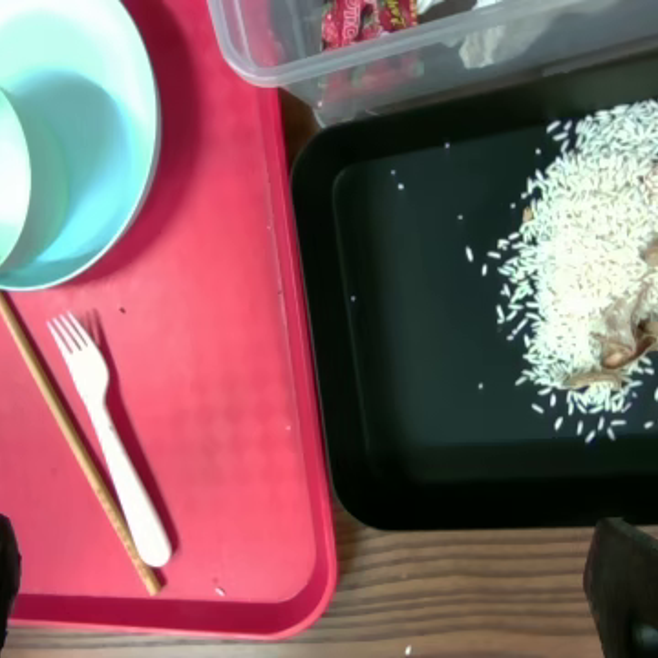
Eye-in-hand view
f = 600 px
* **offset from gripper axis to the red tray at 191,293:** 6 centimeters left, 5 centimeters down.
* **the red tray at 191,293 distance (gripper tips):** 25 centimeters.
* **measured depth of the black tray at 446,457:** 30 centimeters.
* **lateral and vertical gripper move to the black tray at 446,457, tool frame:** 7 centimeters right, 11 centimeters down.
